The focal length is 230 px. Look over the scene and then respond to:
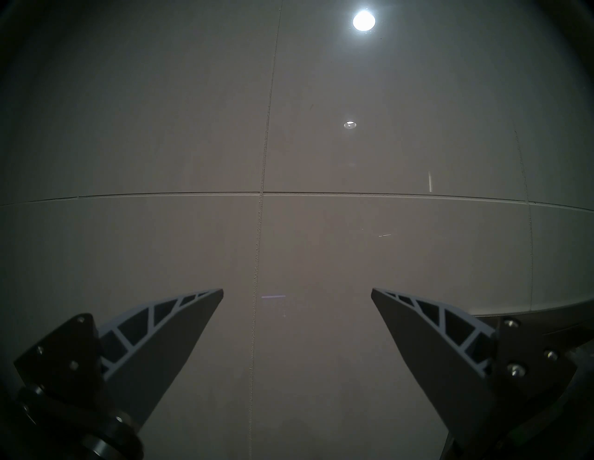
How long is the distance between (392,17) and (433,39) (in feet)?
0.208

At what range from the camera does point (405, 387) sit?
0.658 ft

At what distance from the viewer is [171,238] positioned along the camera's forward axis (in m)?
0.254

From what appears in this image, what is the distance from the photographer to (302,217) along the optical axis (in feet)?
0.773

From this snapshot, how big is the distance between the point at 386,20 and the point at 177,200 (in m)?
0.366

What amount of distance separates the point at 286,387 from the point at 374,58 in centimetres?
38.7

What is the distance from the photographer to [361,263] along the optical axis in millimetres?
222

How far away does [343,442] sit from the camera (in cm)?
20.1

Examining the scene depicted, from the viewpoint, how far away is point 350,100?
24.4 centimetres

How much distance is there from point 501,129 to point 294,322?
32.0 cm

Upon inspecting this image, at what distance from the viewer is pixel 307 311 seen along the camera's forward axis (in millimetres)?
224

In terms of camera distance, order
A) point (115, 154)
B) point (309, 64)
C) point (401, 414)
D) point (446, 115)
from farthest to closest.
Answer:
1. point (115, 154)
2. point (309, 64)
3. point (446, 115)
4. point (401, 414)

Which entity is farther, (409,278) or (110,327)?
(409,278)

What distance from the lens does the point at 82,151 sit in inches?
11.57

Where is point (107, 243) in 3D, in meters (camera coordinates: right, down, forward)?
(-0.251, 0.016, 0.266)

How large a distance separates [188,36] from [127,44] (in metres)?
0.148

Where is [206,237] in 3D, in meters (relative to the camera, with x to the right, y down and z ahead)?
(-0.100, 0.008, 0.247)

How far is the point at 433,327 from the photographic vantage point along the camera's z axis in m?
0.068

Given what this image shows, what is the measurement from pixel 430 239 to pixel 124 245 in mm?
356

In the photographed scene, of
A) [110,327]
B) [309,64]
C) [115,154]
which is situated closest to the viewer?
[110,327]

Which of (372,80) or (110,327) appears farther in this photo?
(372,80)

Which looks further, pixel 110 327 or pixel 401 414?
pixel 401 414

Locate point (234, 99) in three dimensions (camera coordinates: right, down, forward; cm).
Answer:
(-7.6, -16.4, 26.4)
